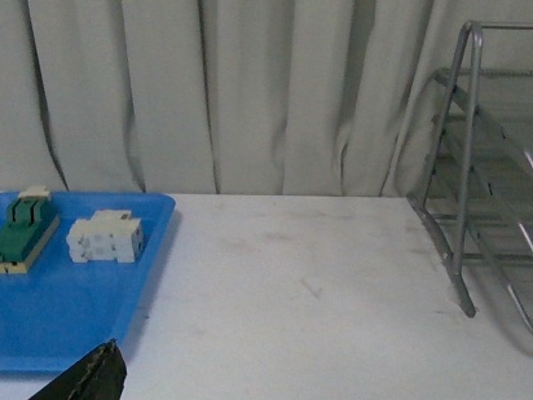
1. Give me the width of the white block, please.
~0.085 metres
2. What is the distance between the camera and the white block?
~0.579 metres
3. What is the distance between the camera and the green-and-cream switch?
~0.600 metres
